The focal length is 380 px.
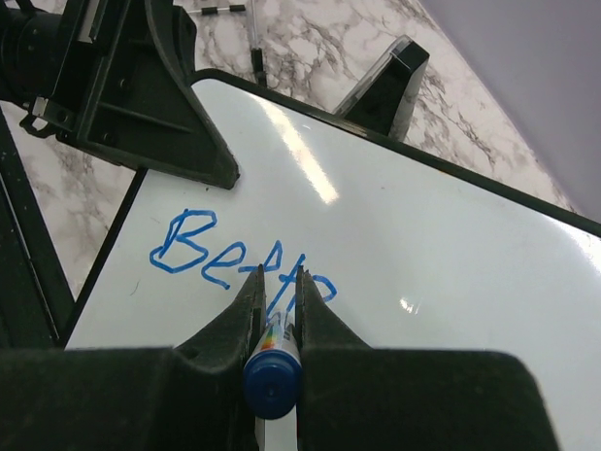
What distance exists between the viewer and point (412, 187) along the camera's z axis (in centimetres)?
19.4

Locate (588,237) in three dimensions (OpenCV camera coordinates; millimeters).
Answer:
(143, 6, 187)

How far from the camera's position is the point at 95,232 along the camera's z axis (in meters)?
0.49

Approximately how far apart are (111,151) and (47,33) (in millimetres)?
79

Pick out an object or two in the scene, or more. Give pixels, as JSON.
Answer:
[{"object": "marker", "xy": [271, 378]}]

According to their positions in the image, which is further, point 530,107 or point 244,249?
point 530,107

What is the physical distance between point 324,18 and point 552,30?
349 mm

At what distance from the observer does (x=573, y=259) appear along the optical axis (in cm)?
18.5

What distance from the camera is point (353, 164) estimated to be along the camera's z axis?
0.20 meters

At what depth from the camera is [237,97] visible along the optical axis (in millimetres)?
211

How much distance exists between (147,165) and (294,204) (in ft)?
0.27

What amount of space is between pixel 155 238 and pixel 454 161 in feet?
1.70

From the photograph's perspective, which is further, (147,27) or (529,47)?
(529,47)

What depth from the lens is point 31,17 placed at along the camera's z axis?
0.21 meters

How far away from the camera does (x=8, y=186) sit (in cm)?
50.5

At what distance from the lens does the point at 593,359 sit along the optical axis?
7.02 inches

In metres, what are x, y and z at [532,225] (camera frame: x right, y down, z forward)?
(0.116, 0.000, 0.189)

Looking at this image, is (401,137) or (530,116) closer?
(401,137)
